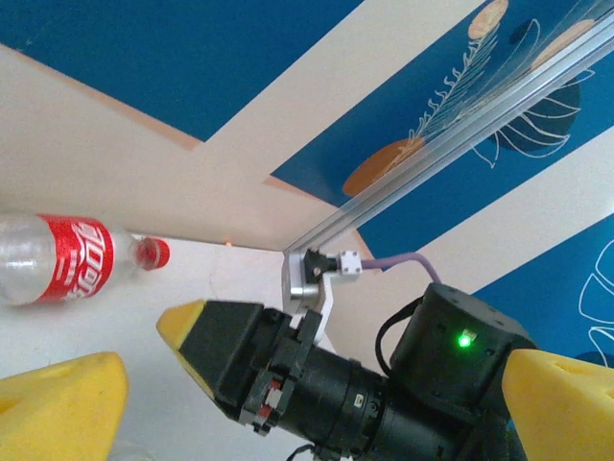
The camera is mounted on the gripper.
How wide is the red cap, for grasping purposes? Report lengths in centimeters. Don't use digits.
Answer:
three centimetres
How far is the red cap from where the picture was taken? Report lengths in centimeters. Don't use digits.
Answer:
thirty-five centimetres
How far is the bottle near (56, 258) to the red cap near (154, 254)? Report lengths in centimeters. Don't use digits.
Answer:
ten centimetres
